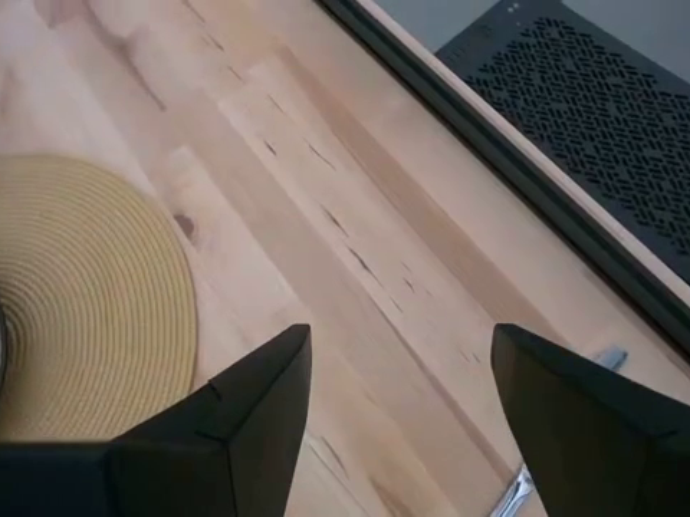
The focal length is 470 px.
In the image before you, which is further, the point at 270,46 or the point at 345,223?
the point at 270,46

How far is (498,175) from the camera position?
371 millimetres

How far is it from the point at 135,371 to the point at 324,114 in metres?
0.26

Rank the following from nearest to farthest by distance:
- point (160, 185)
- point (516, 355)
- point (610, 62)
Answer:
point (516, 355) → point (160, 185) → point (610, 62)

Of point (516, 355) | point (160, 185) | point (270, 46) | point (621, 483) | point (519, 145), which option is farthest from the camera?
point (270, 46)

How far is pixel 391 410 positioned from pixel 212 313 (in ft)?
0.50

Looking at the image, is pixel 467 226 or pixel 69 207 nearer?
pixel 467 226

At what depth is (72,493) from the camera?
0.04 metres

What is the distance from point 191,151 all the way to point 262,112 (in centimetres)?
7.1

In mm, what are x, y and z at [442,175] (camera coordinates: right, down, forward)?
(79, -67, 377)

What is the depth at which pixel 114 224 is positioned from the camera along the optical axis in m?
0.40

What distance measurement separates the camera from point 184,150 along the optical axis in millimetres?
416

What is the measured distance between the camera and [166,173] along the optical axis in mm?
410

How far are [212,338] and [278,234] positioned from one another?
0.10 meters

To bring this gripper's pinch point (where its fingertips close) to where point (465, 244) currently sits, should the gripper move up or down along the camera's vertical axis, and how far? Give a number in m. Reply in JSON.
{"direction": "up", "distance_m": 0.030}

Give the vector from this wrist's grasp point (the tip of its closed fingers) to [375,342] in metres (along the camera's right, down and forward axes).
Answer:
(0.009, 0.042, 0.229)

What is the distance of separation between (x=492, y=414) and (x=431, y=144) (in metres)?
0.22

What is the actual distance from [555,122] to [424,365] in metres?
0.46

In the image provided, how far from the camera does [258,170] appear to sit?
0.40 meters

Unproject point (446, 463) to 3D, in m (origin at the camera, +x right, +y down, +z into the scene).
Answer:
(0.067, 0.135, 0.304)

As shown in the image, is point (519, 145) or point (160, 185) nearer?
point (519, 145)

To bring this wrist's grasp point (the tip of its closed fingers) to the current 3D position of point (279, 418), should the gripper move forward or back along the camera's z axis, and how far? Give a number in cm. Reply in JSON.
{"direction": "back", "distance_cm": 3.1}

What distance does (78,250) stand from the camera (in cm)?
39.0

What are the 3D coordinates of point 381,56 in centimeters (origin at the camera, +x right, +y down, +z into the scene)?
(3.3, -18.2, 41.8)

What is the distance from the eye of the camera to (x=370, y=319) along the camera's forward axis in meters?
0.34

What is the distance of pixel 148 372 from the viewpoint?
1.141ft

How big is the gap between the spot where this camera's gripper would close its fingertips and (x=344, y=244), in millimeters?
260
